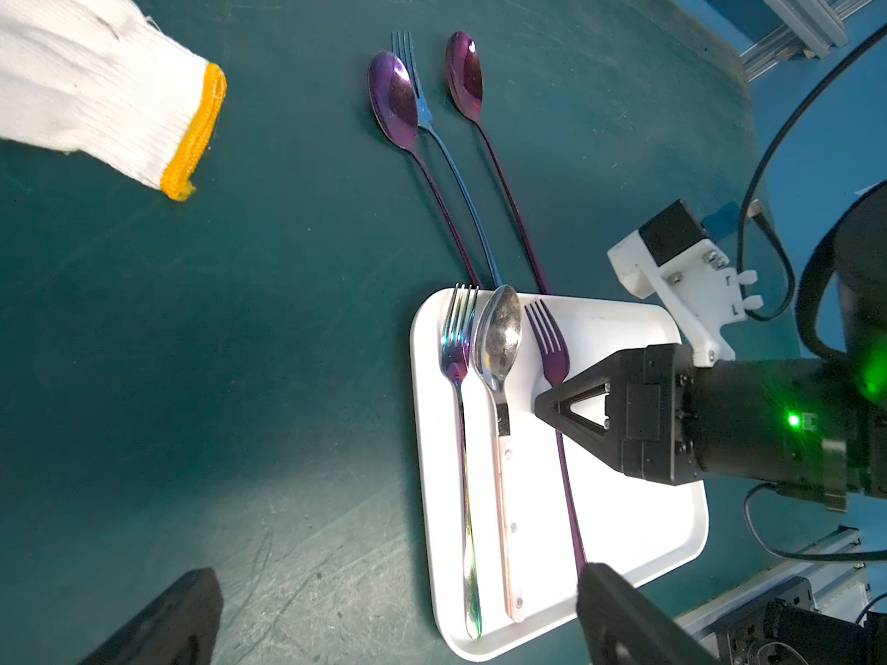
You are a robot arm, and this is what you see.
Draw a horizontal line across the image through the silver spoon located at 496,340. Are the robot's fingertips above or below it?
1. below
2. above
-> 1
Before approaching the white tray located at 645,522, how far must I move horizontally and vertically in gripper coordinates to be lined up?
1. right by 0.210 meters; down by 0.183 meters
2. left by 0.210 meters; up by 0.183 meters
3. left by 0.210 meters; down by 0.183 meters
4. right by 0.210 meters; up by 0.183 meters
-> 1
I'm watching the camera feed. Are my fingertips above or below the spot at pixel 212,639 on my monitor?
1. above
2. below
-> 1
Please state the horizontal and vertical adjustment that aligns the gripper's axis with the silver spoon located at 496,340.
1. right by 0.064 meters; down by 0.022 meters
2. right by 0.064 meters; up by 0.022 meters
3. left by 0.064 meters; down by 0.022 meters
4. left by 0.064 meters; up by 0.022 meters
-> 1
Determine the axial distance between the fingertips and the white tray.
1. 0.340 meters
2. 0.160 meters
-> 2
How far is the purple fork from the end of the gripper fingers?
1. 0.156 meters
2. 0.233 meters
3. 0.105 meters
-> 2
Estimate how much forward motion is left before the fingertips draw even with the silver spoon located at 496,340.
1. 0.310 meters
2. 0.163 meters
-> 2
